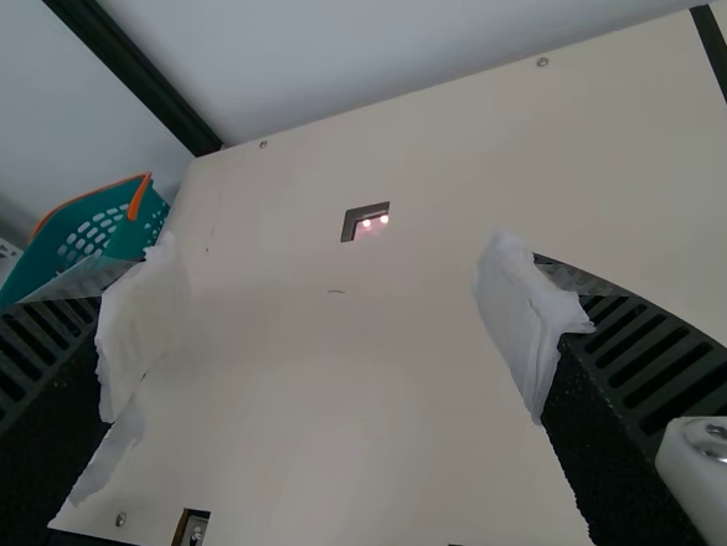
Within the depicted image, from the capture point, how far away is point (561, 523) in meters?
0.355

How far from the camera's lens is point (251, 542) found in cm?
45.1

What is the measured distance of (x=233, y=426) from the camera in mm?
528

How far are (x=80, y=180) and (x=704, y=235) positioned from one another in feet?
3.664

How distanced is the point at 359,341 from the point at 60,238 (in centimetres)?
70.6

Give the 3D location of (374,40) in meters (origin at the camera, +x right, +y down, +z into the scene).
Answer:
(0.015, -0.324, 0.673)

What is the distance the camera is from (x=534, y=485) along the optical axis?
376 mm

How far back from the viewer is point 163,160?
94.7 cm

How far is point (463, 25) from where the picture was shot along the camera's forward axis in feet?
2.079

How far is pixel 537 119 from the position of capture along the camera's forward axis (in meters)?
0.554

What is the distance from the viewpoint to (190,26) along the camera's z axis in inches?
27.54

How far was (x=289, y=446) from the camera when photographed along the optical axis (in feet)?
1.597

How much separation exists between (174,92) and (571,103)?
0.605m

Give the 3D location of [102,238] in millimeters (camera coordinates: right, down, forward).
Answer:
(-508, -66, 938)

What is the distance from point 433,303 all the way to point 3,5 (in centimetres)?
76.8

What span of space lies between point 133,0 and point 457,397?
68.8 cm

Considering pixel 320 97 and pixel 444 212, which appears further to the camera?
pixel 320 97

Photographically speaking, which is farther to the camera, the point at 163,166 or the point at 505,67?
the point at 163,166

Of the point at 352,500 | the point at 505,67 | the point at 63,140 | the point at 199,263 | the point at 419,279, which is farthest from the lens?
the point at 63,140

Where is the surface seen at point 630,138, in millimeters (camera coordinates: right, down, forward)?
(271, -136, 489)

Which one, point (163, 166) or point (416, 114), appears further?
point (163, 166)

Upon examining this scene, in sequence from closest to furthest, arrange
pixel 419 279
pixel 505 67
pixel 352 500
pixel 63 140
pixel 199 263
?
1. pixel 352 500
2. pixel 419 279
3. pixel 505 67
4. pixel 199 263
5. pixel 63 140

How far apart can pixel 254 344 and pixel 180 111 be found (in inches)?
17.83
